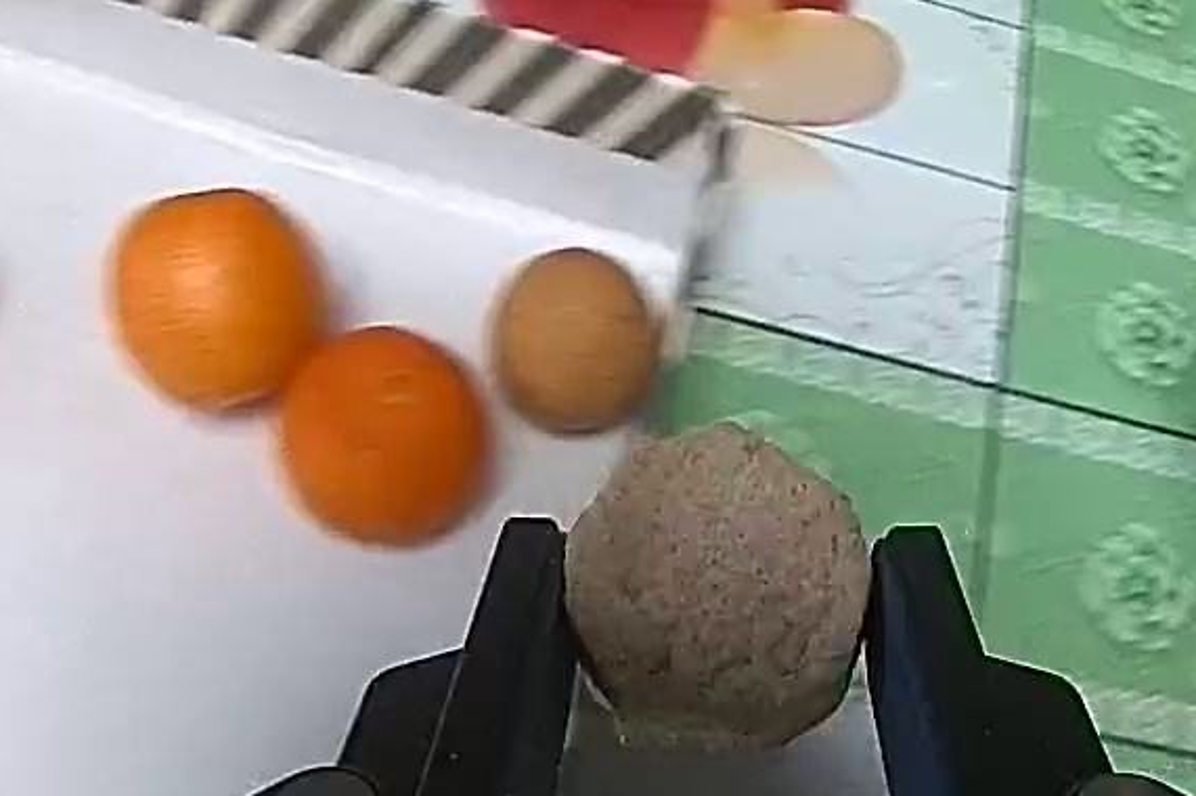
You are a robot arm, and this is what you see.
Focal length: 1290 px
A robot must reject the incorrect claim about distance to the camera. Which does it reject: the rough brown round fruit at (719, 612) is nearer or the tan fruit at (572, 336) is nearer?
The tan fruit is nearer.

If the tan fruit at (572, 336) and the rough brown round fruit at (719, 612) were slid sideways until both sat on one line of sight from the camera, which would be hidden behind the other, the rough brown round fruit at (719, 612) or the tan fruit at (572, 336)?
The tan fruit.

